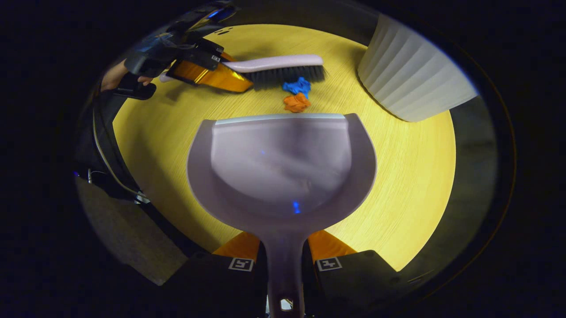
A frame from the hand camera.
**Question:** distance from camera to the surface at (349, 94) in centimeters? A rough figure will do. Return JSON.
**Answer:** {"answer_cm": 20}

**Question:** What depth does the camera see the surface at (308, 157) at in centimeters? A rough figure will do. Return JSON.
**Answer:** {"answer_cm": 17}

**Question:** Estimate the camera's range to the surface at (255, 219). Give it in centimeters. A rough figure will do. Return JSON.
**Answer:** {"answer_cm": 14}

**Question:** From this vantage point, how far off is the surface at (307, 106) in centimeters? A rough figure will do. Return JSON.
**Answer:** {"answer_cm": 19}

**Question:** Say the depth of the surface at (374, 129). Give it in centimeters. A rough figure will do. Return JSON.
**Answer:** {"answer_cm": 19}

